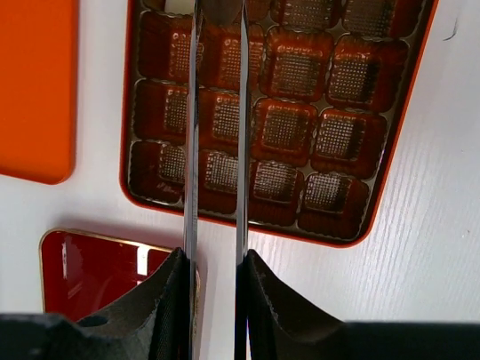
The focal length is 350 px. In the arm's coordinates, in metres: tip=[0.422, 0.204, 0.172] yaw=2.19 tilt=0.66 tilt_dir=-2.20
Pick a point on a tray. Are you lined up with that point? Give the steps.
Tray: at (333, 62)
Where the gripper would land, going straight down: (260, 191)
Error right in the image ≈ 0.050 m
Error up in the image ≈ 0.097 m
Image right, in the arm's axes = (cos(yaw), sin(yaw)) = (cos(2.19), sin(2.19)) = (-0.580, 0.814)
Image up, in the arm's axes = (-sin(yaw), cos(yaw)) = (-0.814, -0.580)
Move = error right × image right + error up × image up = 0.050 × (-0.580, 0.814) + 0.097 × (-0.814, -0.580) = (-0.108, -0.016) m
Goal = tip + move = (0.422, 0.204) + (-0.108, -0.016) = (0.314, 0.188) m
Length of the move = √((-0.108)² + (-0.016)²) = 0.109 m
Lined up (within 0.02 m)? 0.109 ≥ 0.02, so no
